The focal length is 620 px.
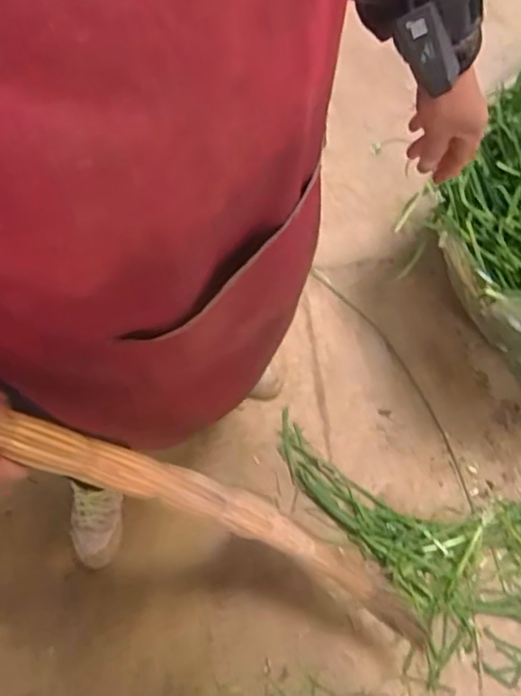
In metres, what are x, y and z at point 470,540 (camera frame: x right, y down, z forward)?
(0.375, 0.347, 1.083)

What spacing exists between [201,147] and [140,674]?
100.2 cm

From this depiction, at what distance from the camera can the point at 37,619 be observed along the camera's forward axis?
1.069 m

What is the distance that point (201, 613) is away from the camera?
1.056 m

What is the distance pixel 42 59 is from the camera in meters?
0.229

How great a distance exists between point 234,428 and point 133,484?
543 millimetres

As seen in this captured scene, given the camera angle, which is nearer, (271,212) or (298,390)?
(271,212)

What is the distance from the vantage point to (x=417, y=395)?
3.932 ft

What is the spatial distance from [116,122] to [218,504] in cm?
57.3

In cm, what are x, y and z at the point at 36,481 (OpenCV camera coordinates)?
(-40.9, 24.7, 111.8)

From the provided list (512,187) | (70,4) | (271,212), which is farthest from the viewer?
(512,187)

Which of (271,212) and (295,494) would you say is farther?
(295,494)

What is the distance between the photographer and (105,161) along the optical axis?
0.275 meters

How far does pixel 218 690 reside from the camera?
3.310ft

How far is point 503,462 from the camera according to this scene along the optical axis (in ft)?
3.750

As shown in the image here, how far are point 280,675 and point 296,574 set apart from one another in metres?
0.167

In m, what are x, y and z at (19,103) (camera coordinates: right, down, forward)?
(-0.089, -0.089, 0.236)

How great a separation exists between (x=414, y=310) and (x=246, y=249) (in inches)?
35.03

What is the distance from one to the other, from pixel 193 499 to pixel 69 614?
53.4 cm

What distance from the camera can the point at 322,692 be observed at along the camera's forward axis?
3.341ft

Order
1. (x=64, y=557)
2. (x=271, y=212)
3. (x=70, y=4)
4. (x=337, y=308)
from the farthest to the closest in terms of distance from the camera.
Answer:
(x=337, y=308) > (x=64, y=557) > (x=271, y=212) > (x=70, y=4)

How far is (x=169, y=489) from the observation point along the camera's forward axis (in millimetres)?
679

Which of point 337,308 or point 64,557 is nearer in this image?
point 64,557
